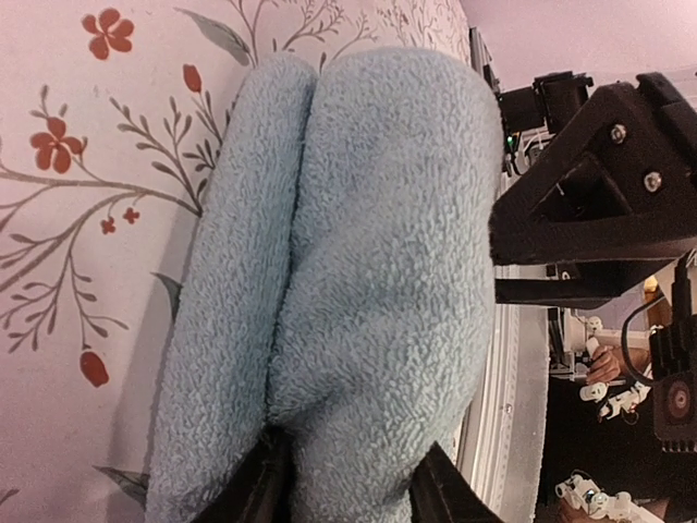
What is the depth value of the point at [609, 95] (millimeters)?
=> 103 millimeters
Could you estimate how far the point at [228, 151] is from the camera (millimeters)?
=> 89 millimeters
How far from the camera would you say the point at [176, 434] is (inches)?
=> 2.6 inches
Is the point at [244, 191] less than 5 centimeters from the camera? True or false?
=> false
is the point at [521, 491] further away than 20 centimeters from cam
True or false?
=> true
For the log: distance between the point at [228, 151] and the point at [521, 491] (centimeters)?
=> 57.4 centimeters
